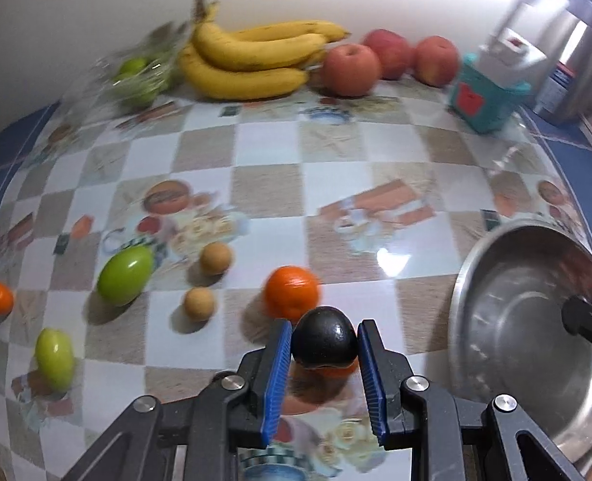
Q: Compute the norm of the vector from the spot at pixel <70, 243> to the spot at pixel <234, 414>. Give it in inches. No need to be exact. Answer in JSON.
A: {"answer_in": 11}
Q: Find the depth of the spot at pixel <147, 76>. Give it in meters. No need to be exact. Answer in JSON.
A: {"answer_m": 0.30}
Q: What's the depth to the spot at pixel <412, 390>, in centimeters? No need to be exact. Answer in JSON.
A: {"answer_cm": 7}
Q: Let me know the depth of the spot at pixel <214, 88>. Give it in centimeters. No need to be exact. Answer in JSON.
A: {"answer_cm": 32}
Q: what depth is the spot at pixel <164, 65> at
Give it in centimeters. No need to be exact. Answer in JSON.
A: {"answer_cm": 30}
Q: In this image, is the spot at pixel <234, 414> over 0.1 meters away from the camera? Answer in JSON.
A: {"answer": false}
